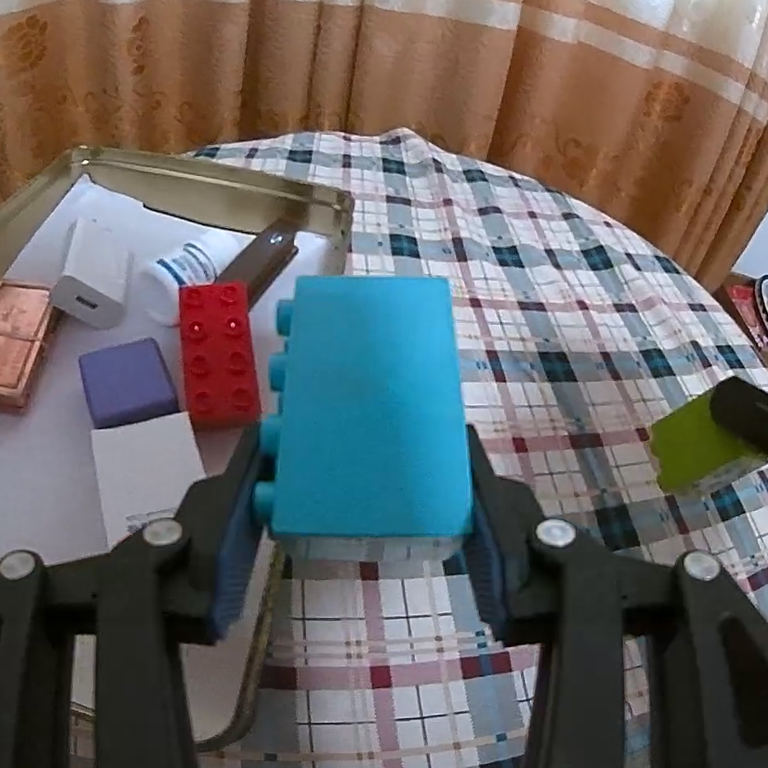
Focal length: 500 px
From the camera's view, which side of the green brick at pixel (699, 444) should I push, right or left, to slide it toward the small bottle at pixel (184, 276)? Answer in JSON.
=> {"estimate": "right"}
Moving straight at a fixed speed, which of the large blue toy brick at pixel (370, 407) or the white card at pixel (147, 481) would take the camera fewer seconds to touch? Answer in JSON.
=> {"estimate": "the large blue toy brick"}
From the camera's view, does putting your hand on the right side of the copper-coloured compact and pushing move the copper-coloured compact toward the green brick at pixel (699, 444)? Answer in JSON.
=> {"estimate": "no"}
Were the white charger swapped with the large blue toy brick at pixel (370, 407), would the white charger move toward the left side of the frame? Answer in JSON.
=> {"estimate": "no"}
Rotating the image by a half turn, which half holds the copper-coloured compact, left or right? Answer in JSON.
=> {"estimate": "right"}
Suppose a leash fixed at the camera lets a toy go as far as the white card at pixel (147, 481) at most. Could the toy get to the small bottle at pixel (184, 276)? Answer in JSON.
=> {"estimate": "no"}
